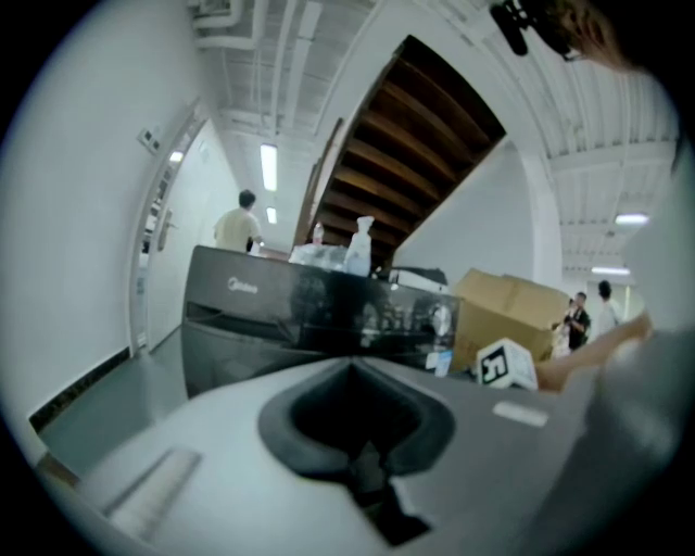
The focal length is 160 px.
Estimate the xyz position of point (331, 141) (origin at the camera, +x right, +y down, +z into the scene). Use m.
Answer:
(-0.185, -1.431, 1.411)

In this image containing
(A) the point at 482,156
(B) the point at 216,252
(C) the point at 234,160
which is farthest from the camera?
(C) the point at 234,160

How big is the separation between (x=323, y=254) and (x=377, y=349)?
0.97 m

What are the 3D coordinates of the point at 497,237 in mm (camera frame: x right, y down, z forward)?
(1331, -370, 1147)

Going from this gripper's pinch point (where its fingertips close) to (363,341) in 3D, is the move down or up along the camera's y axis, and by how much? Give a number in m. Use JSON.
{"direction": "down", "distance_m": 0.054}

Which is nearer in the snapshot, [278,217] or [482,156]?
[482,156]

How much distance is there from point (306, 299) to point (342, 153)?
1413 millimetres

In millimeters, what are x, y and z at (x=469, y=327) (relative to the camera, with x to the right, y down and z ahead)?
(623, 255, 719)

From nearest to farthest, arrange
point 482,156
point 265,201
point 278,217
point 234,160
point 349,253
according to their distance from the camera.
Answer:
1. point 349,253
2. point 482,156
3. point 234,160
4. point 265,201
5. point 278,217

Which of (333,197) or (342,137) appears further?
(333,197)

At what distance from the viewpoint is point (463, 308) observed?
771 mm

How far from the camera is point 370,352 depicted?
0.27 m

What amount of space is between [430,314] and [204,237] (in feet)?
8.06

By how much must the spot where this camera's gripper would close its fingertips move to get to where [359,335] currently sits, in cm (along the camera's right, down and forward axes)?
(1.0, 4.1, 15.4)

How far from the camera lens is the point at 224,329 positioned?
0.21 metres

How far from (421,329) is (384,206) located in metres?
1.77

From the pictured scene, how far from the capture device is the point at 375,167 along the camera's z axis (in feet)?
4.46

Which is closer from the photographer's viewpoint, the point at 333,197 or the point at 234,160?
the point at 333,197

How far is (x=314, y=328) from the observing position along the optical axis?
24.3 cm

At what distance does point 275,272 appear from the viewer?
233 mm

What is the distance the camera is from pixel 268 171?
199.8cm

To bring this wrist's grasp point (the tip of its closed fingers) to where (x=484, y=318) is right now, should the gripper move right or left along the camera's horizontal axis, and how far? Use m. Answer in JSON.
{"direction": "right", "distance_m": 0.646}

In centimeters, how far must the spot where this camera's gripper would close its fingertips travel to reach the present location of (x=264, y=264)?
19.5

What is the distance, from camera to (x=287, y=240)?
427.6 centimetres

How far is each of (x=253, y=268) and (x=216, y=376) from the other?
189mm

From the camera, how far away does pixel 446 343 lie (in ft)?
1.14

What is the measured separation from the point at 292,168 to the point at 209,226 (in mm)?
1526
